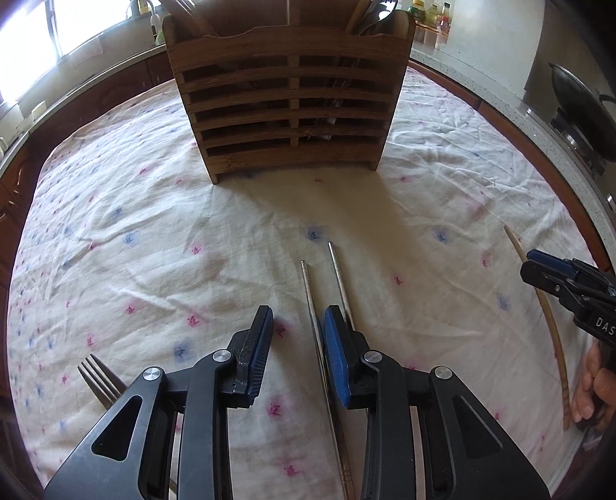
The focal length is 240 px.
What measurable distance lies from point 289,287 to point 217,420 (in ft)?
0.30

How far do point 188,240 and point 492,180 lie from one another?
30.9 cm

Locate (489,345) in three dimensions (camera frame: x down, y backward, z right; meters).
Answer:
(0.063, -0.112, 0.131)

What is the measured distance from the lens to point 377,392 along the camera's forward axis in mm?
61

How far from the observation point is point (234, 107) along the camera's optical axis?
0.427 feet

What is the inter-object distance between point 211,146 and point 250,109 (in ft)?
0.13

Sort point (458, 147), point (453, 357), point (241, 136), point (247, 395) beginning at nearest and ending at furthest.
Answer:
point (247, 395) → point (453, 357) → point (241, 136) → point (458, 147)

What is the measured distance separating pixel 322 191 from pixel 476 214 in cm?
14.3

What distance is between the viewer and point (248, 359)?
7.8cm

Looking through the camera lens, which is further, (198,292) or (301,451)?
(198,292)

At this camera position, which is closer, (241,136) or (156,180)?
(241,136)

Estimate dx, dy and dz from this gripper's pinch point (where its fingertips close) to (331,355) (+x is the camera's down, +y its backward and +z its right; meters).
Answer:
(0.008, 0.038, 0.015)

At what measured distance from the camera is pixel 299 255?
146mm

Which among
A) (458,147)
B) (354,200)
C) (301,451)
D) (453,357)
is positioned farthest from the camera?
(458,147)

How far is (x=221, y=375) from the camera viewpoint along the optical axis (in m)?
0.07

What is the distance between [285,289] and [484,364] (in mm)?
143

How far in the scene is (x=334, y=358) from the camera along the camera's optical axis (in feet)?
0.28

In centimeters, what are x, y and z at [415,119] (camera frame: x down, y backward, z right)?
(-17.2, -24.4, 15.5)

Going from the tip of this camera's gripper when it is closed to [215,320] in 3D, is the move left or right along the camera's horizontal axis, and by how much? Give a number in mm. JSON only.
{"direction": "left", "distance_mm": 45}

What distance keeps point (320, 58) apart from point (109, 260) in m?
0.20

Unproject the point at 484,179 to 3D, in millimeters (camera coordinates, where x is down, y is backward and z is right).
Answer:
(-81, -192, 207)

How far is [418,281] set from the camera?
13.7 centimetres

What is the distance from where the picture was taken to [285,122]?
0.15 metres

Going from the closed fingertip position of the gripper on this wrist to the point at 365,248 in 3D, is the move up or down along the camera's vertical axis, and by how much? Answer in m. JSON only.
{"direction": "up", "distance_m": 0.038}

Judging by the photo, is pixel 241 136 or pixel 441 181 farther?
pixel 441 181

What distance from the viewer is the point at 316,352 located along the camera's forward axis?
11.6cm

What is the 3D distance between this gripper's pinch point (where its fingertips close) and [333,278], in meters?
0.03
